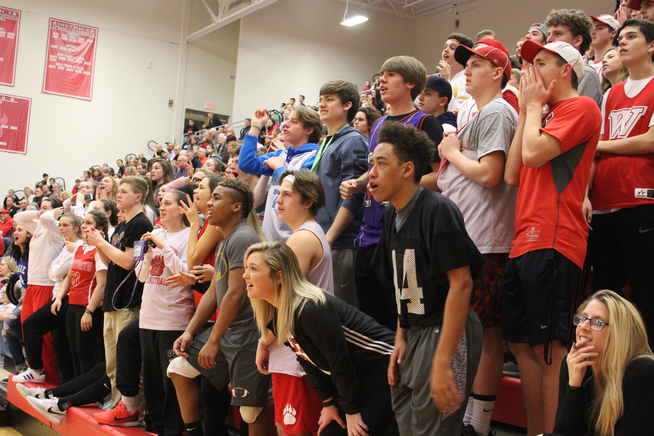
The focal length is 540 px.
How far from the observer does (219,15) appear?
15.9m

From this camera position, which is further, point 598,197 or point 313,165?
point 313,165

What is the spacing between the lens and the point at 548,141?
1.97 metres

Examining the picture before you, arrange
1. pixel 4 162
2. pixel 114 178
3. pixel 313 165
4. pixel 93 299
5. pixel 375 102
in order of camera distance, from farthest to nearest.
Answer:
pixel 4 162, pixel 375 102, pixel 114 178, pixel 93 299, pixel 313 165

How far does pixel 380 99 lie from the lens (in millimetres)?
7691

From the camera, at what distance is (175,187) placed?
455 cm

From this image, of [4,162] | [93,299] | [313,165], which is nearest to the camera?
[313,165]

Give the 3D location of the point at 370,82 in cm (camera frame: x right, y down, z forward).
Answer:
(143, -440, 1752)

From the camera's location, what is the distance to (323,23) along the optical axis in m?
16.9

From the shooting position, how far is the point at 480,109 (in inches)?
95.0

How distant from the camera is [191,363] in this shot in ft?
9.71

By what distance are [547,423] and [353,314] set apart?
0.84 metres

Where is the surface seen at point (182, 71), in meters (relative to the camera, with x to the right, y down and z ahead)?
(-4.65, -4.73, 17.31)

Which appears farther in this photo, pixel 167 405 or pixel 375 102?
pixel 375 102

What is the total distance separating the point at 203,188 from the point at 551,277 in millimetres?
2131

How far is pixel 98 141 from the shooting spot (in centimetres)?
1608

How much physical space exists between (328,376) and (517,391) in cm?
90

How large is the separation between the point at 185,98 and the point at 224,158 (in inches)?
341

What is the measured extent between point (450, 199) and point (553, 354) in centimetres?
68

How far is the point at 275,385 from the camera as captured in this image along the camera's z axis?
2482mm

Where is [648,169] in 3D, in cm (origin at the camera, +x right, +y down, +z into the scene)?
(134, -20, 224)

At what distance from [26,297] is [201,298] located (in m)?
3.46

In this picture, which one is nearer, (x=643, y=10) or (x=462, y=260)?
(x=462, y=260)
